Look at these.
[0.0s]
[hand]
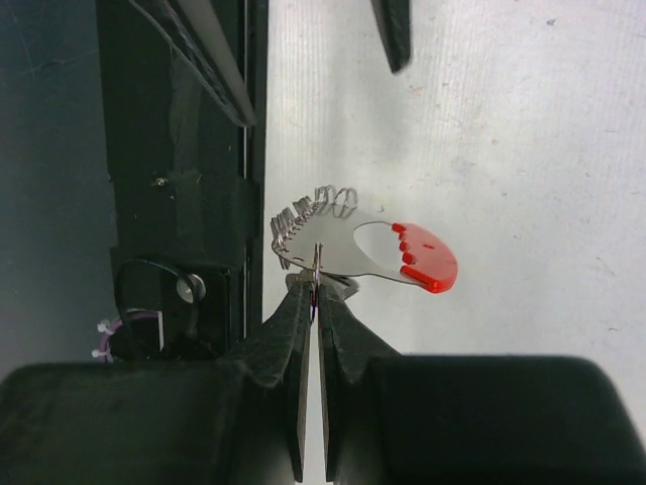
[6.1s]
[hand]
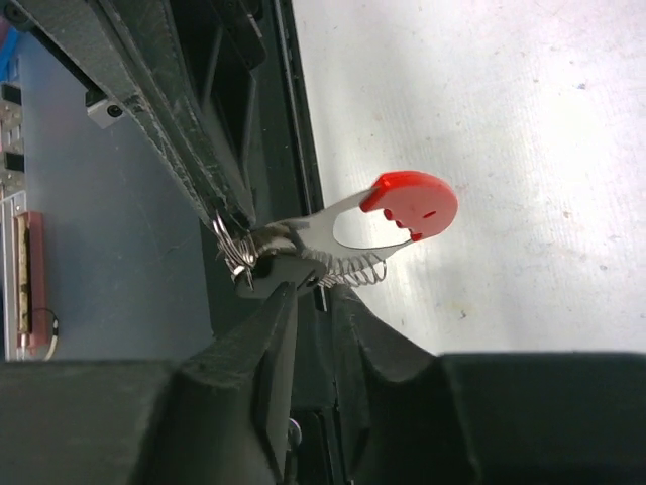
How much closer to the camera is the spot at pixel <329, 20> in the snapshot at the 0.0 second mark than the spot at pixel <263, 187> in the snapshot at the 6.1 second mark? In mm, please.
92 millimetres
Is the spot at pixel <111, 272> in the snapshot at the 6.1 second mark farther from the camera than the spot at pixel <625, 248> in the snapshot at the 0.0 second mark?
Yes
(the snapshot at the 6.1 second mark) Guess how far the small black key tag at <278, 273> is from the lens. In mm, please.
About 143 millimetres
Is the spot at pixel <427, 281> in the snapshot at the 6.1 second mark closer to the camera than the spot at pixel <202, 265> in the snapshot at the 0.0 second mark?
Yes
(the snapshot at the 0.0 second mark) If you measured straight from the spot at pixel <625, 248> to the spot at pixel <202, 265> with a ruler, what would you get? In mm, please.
About 373 millimetres
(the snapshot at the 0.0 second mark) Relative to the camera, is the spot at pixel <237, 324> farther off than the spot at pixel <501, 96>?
Yes
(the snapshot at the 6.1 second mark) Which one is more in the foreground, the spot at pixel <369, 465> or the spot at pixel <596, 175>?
The spot at pixel <369, 465>
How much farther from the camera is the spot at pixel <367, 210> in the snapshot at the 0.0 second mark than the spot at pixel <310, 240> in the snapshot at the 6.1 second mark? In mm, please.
200 millimetres
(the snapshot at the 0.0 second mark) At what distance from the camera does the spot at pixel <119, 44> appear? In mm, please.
About 354 millimetres
